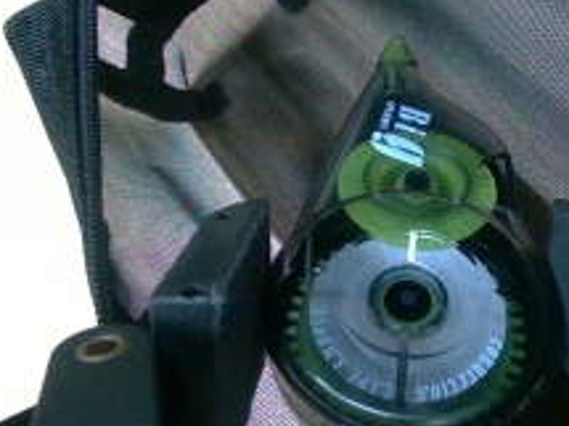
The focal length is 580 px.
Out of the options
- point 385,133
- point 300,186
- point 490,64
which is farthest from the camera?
point 300,186

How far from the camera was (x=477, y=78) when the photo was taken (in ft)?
0.471

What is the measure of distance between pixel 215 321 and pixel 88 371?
15 mm

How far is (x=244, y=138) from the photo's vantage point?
0.171m

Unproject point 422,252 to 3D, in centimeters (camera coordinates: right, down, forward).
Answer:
(2.1, 0.6, 8.7)

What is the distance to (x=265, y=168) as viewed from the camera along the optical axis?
16.7 cm

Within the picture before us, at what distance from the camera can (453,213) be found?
88 mm

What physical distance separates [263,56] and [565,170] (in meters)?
0.092

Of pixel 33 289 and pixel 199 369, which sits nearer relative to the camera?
pixel 199 369

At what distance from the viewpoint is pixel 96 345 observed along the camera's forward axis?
0.071 metres

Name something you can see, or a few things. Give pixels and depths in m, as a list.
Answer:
- green correction tape [406, 300]: 0.084 m

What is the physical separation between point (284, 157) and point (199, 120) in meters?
0.030

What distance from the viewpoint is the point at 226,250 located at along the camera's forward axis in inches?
3.32

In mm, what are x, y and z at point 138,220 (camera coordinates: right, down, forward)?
(-43, 2, 181)

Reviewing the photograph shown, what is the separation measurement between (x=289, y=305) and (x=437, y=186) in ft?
0.102

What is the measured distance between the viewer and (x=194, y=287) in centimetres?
7.5

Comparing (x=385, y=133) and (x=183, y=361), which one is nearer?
(x=183, y=361)

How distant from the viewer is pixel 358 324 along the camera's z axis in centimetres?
8.4
